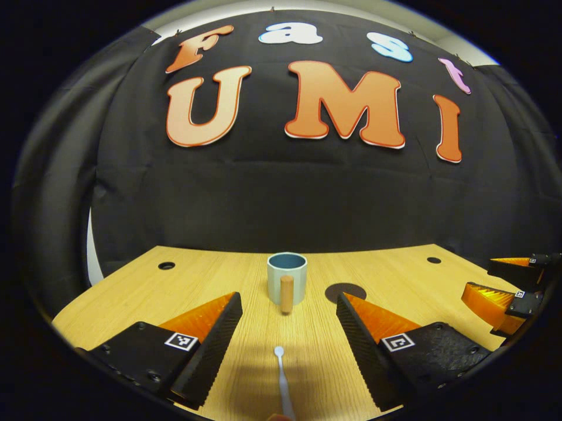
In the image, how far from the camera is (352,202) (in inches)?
21.78

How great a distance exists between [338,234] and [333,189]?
17.3cm

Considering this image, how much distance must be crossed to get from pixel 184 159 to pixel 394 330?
642 mm

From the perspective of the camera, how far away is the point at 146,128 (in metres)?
0.484

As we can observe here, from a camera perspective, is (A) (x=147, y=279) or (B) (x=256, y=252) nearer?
(A) (x=147, y=279)

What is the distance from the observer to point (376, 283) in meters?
0.393

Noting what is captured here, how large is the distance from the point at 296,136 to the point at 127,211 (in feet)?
2.339

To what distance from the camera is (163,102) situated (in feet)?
1.497

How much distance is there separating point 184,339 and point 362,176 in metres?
0.582

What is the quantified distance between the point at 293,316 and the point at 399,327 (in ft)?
0.915

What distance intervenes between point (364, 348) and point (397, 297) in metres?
0.357

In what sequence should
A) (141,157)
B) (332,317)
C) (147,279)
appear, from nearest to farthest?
(332,317) < (147,279) < (141,157)

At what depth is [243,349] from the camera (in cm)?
21.4

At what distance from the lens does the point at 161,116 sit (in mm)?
474

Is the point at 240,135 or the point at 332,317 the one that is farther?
the point at 240,135

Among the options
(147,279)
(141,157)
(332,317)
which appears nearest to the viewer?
(332,317)

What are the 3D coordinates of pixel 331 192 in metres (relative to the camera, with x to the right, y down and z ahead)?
(0.151, -0.063, 0.545)

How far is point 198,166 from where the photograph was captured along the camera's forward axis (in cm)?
52.9

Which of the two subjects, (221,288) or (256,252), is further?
(256,252)

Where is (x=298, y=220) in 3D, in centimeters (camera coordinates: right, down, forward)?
(5.3, 3.4, 57.6)

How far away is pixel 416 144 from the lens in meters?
0.458

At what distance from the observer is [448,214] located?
1.766 feet

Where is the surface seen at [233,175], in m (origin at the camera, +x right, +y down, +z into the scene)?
(-0.140, -0.120, 0.535)
